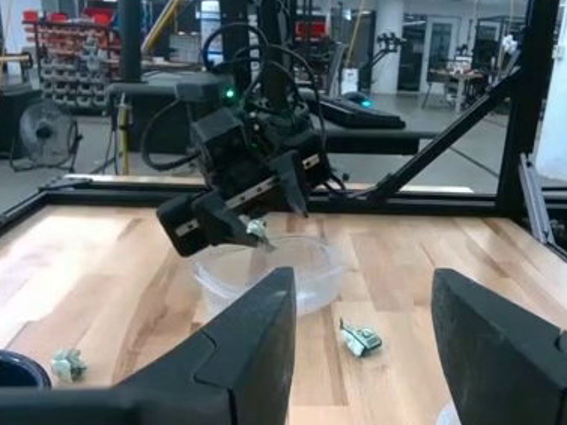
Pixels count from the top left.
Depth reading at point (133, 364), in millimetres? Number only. 430
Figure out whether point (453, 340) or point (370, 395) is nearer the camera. point (453, 340)
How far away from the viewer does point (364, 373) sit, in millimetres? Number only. 424
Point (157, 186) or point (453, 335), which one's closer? point (453, 335)
